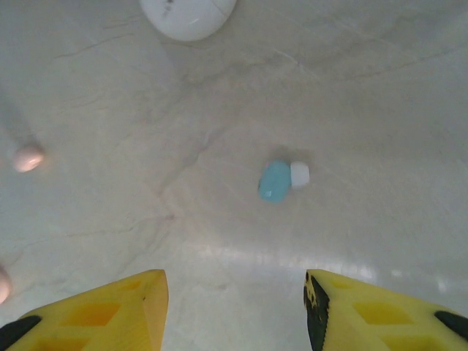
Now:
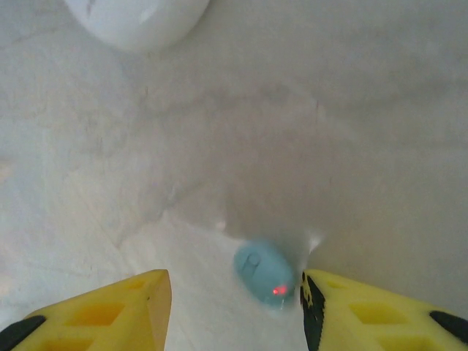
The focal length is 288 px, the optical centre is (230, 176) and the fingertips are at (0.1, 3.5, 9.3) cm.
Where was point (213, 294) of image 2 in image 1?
[237, 213]
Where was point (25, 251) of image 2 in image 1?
[70, 223]
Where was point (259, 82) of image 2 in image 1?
[263, 55]
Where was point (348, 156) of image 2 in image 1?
[318, 91]
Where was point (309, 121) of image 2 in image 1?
[294, 74]
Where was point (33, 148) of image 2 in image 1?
[89, 127]
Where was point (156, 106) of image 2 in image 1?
[194, 79]
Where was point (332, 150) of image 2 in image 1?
[309, 89]
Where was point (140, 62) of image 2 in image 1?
[184, 51]
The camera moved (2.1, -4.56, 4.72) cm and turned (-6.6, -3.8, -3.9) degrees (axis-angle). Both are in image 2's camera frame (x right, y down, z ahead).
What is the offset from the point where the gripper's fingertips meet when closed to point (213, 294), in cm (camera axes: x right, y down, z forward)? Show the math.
Match in image 1: (237, 213)
Lens distortion: small
Corrected for the turn = (237, 213) rotated by (6.6, 3.8, 3.9) degrees = (255, 181)
Parallax in y = 181 - 294 = -113 px
Pixels from centre = 181 - 176 = 5 px
Depth = (focal length * move down - pixels from centre * move ahead) / parallax = (288 * (-4.56) - 5 * 4.72) / (-113) = (-1313.28 - 23.6) / (-113) = -1336.88 / (-113) = 11.8 cm
Right of the camera = (x - centre x) * depth / focal length = (213 - 230) * 11.8 / 288 = -0.7 cm
Down from the camera = (y - centre y) * depth / focal length = (294 - 176) * 11.8 / 288 = 4.8 cm
From the fingertips = (right, down, depth) - fingertips = (-0.7, 4.8, 11.8) - (0.1, 3.5, 9.3) = (-0.8, 1.3, 2.5) cm
Would closing now pinch that exact spot? no
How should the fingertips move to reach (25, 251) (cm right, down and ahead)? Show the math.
Match in image 1: (70, 223)
Lens distortion: small
Corrected for the turn = (70, 223) rotated by (6.6, 3.8, 3.9) degrees = (94, 179)
Parallax in y = 179 - 251 = -72 px
Pixels from centre = 179 - 176 = 3 px
Depth = (focal length * move down - pixels from centre * move ahead) / parallax = (288 * (-4.56) - 3 * 4.72) / (-72) = (-1313.28 - 14.16) / (-72) = -1327.44 / (-72) = 18.4 cm
Right of the camera: about -13.3 cm
Down from the camera: about 4.8 cm
From the fingertips = (right, down, depth) - fingertips = (-13.3, 4.8, 18.4) - (0.1, 3.5, 9.3) = (-13.4, 1.3, 9.1) cm
Would closing now pinch that exact spot? no
